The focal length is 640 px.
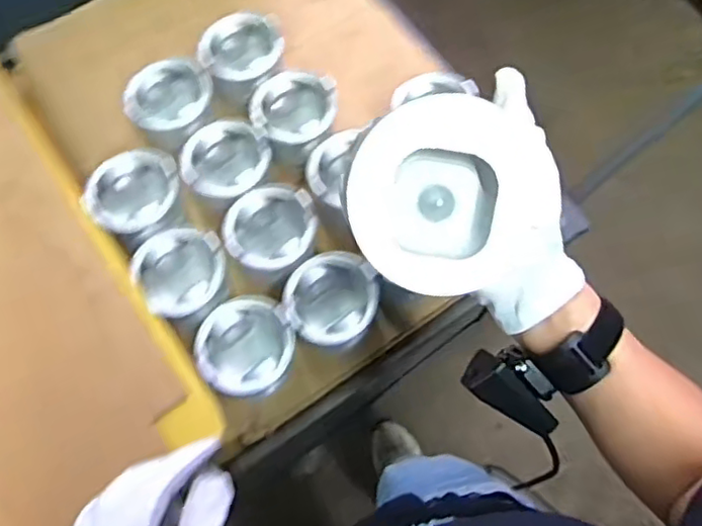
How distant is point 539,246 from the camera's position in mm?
404

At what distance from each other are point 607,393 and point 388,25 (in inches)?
28.93

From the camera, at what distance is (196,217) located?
852 mm

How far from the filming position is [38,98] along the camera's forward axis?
2.998 feet

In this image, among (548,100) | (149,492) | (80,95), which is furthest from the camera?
(548,100)

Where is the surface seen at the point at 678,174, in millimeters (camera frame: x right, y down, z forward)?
(790, -214, 1554)

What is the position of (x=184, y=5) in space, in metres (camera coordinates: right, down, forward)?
(-0.250, -0.387, 0.968)

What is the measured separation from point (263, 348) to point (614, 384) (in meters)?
0.43

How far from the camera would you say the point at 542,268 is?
40.8 centimetres

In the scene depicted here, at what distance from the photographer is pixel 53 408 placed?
2.203 feet

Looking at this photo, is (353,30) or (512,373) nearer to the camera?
(512,373)

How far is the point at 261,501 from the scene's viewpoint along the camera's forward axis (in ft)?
4.86

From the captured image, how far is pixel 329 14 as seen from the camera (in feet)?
3.28

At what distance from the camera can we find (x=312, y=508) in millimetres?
1516

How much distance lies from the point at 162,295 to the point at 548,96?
146.9cm

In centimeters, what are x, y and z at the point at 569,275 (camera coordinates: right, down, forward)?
(14.1, 0.8, 41.5)

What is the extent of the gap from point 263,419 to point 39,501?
0.786ft

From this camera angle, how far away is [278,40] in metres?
0.82

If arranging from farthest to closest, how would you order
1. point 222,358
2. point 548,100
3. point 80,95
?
point 548,100 > point 80,95 > point 222,358

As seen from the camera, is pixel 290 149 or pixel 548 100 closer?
pixel 290 149

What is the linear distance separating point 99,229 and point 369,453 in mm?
875

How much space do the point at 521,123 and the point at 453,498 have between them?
0.33m
